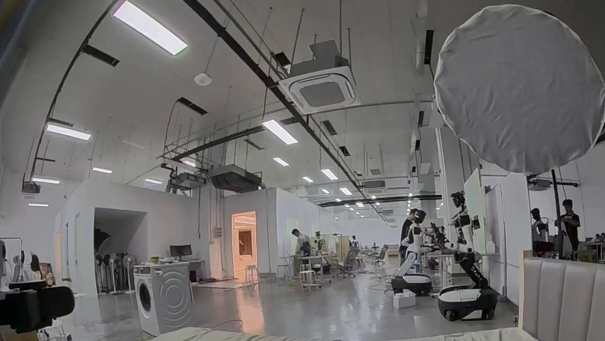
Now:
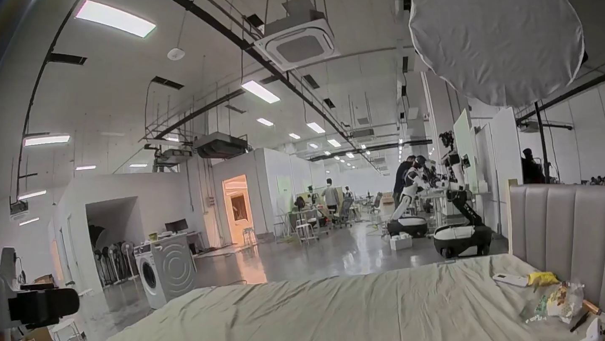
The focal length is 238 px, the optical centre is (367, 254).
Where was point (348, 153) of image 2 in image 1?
[358, 203]
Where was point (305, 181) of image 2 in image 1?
[313, 226]
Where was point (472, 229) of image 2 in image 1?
[478, 292]
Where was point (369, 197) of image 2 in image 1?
[375, 248]
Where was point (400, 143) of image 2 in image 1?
[410, 197]
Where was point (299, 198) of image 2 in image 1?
[306, 242]
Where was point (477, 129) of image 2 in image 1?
[487, 189]
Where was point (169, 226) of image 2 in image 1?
[173, 249]
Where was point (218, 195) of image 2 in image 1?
[226, 227]
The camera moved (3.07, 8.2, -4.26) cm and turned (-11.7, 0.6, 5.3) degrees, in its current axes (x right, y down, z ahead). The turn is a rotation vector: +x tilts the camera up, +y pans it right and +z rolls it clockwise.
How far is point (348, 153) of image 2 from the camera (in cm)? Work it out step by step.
Match in image 1: (358, 203)
Lens distortion: small
Without the rotation = (358, 203) rotated by (11.7, -0.6, -5.3) degrees = (347, 150)
Parallax in y = 150 - 153 = -3 px, too small to triangulate
Depth ≈ 737.7 cm
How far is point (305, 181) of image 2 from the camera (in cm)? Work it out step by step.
Match in image 1: (313, 226)
Lens distortion: small
Without the rotation = (313, 226) rotated by (11.7, -0.6, -5.3) degrees = (303, 180)
Parallax in x = 303 - 305 = -2 px, too small to triangulate
Depth ≈ 766.4 cm
